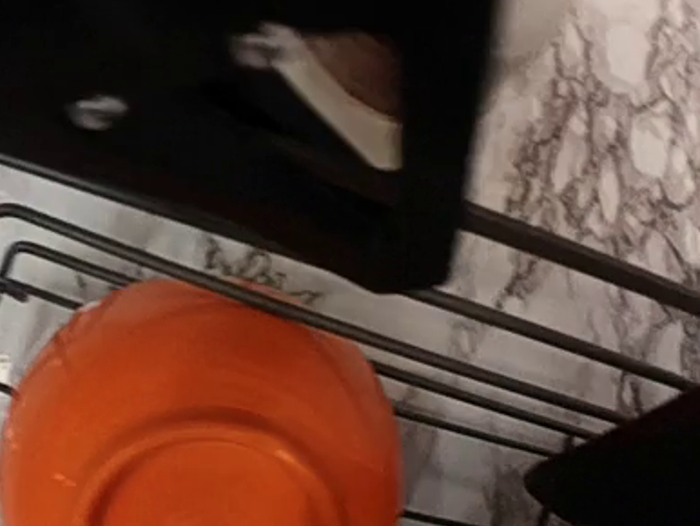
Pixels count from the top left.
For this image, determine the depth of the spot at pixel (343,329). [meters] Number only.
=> 0.200
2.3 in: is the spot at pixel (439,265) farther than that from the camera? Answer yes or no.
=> yes
